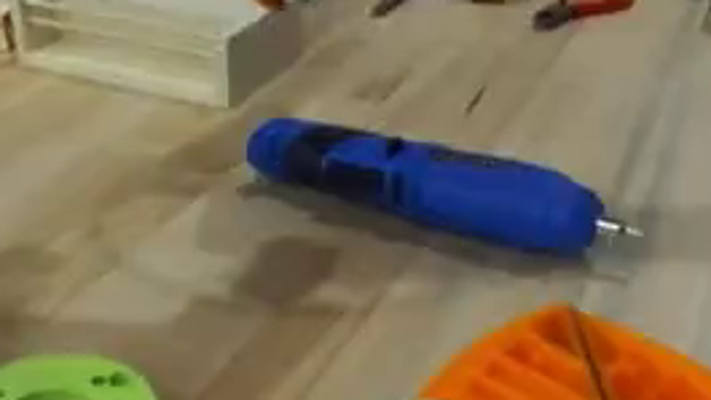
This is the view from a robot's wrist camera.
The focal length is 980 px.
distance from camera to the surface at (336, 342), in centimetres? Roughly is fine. 46 centimetres
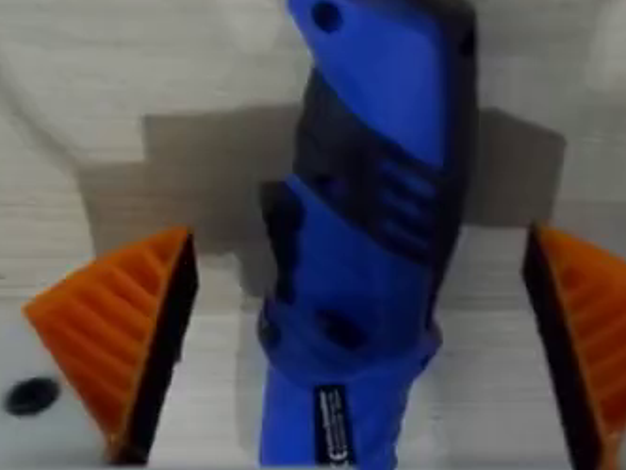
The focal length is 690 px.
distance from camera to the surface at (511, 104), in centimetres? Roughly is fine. 19 centimetres
